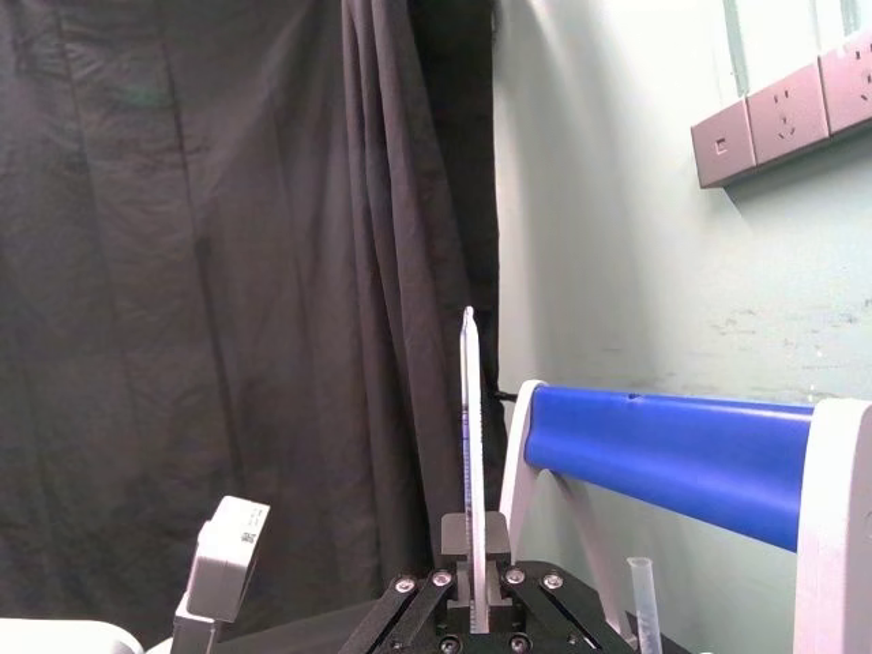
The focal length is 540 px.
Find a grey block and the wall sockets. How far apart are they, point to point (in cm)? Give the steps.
Grey block: at (225, 547), depth ~ 23.4 cm
Wall sockets: at (789, 115), depth ~ 58.6 cm
Difference across the image ~ 58.5 cm
Depth difference = 58.6 - 23.4 = 35.2 cm
Total distance = sqrt(difference across the image**2 + depth difference**2) = sqrt(58.5**2 + 35.2**2) = 68.3 cm
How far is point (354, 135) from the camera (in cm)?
104.4
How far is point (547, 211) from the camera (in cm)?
112.4
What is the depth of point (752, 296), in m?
0.70
